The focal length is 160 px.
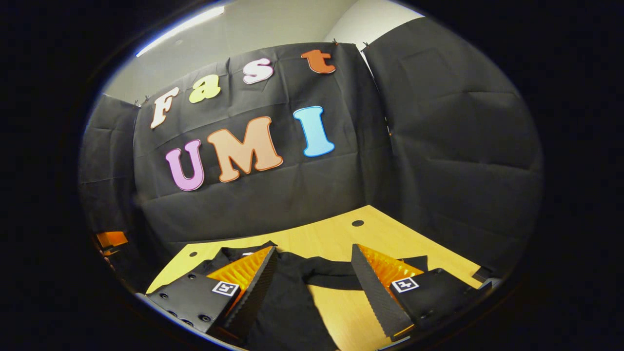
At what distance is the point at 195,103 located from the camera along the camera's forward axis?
2.281 ft

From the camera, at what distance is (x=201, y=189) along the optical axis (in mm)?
783

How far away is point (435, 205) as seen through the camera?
739 millimetres

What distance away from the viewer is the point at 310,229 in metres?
0.741

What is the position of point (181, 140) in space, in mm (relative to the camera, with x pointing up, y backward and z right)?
(358, -725, -794)

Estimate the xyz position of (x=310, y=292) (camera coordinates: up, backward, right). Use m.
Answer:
(-0.297, -0.339, 0.006)

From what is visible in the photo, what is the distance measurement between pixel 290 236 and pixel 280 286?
1.154ft

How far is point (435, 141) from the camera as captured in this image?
0.650 m

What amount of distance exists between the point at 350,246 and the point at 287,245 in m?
0.256

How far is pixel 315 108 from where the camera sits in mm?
825

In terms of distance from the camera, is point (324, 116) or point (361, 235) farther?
point (324, 116)

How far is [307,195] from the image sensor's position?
883 mm

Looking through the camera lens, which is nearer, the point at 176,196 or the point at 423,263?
the point at 423,263

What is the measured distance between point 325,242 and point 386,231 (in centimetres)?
24.2

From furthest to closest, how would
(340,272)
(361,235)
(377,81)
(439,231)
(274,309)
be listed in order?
1. (377,81)
2. (439,231)
3. (361,235)
4. (340,272)
5. (274,309)

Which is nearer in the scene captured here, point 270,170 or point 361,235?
point 361,235

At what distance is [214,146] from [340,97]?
811 millimetres

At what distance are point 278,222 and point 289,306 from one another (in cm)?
61.6

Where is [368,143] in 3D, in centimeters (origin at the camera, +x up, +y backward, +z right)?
(32.5, -88.6, 36.4)

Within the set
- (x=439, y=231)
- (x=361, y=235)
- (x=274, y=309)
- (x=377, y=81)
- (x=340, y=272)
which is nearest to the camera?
(x=274, y=309)

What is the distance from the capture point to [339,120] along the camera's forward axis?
2.781ft

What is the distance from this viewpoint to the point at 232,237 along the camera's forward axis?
84.5cm

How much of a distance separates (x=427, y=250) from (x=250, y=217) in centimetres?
84.5
